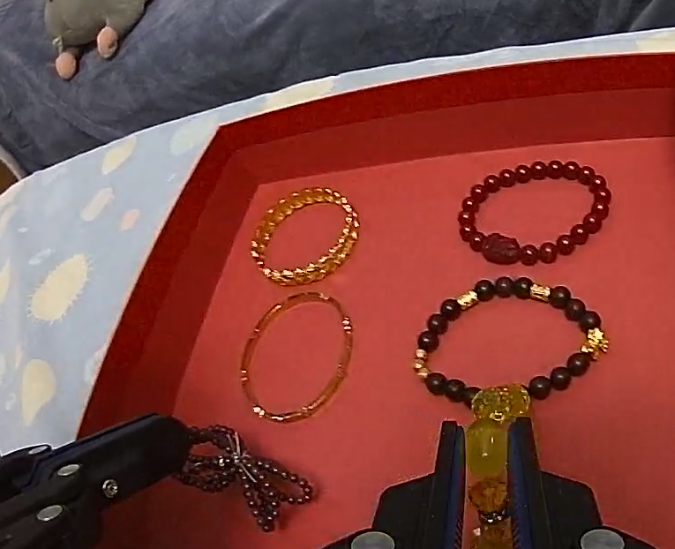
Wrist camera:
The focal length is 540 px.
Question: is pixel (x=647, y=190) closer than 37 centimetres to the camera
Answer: Yes.

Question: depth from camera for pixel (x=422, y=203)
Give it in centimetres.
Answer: Depth: 26 centimetres.

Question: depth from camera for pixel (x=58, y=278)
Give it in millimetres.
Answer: Roughly 395 millimetres.

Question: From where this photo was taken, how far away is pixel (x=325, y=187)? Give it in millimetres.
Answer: 285 millimetres.

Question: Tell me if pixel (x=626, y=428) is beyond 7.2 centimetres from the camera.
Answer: Yes.

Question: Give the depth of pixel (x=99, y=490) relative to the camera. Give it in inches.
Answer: About 5 inches from the camera.

